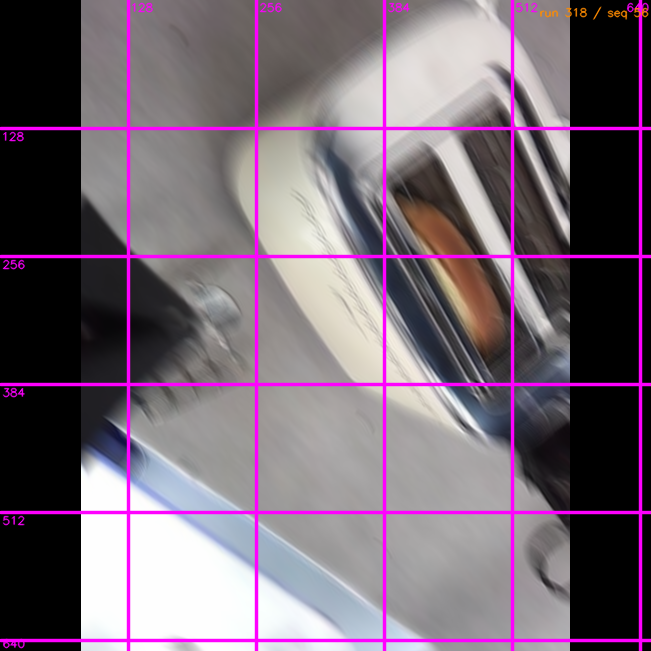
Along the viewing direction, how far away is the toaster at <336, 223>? About 327 mm.
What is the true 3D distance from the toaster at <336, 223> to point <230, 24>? About 229 mm.
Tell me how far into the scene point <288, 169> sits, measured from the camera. About 347 mm.
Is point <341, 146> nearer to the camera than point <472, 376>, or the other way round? Point <341, 146>.
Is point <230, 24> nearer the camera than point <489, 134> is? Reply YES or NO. NO.
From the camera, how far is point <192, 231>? About 468 mm.
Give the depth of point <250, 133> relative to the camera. About 442 mm.
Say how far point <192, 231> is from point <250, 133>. About 86 mm.
